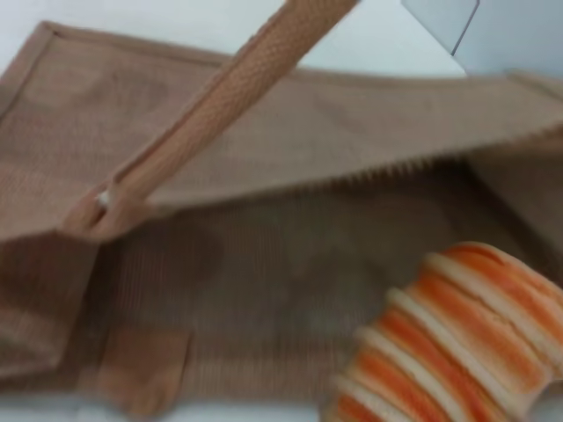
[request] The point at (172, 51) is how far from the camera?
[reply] 34.6 cm
